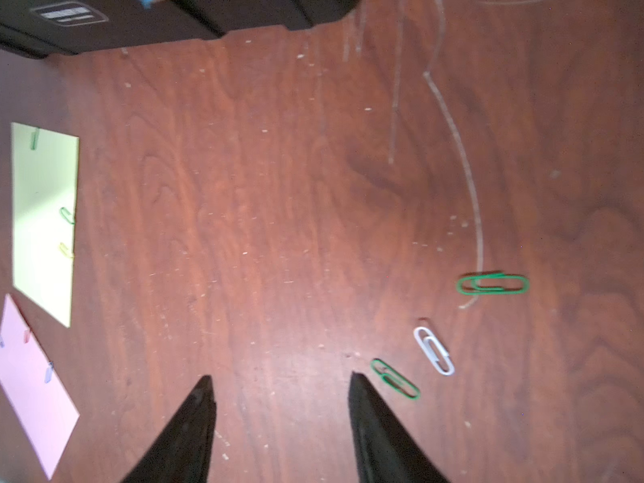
To come in line with the gripper, the green paperclip at <391, 376> has to travel across the image to the left.
To be in the horizontal centre of the wrist-camera image, the silver paperclip at <423, 341> would need to be nudged to the left.
